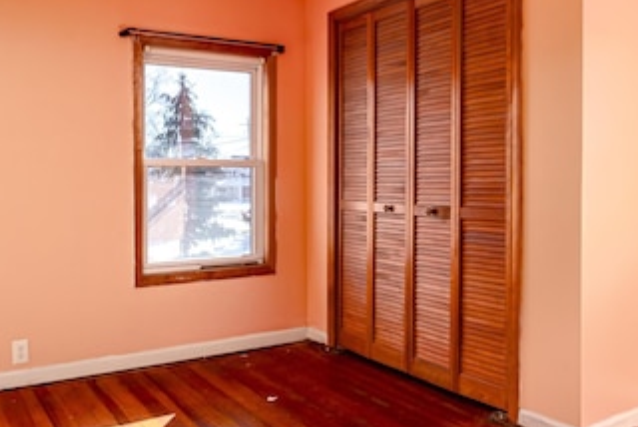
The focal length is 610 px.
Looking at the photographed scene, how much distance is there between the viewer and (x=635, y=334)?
3034 mm

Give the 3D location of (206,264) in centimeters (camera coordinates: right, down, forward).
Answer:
(-77, 34, 404)

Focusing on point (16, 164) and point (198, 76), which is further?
point (198, 76)

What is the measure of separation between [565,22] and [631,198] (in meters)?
0.85

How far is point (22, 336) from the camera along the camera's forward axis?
328 cm

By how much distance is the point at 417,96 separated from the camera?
11.8 feet

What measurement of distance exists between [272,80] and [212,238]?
1.16 m

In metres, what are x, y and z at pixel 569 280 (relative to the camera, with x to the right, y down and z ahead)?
(1.08, 0.30, 2.84)

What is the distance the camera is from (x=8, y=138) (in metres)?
3.22

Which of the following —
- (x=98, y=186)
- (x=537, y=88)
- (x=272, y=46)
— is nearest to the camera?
(x=537, y=88)

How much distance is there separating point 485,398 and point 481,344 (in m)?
0.27

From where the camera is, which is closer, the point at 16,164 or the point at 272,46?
the point at 16,164

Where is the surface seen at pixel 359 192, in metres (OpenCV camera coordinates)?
(0.24, -0.13, 4.06)

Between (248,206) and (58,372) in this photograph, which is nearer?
(58,372)

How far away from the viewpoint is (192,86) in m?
3.98

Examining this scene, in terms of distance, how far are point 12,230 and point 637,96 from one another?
3216 millimetres

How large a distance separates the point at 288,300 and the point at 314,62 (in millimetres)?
1691

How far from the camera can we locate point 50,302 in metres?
3.37

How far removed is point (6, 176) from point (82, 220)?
0.49 meters

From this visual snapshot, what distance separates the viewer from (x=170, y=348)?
150 inches

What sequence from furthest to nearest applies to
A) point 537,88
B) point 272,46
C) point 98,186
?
point 272,46 > point 98,186 > point 537,88

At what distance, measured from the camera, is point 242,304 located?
13.6ft

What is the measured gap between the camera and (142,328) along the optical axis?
371cm
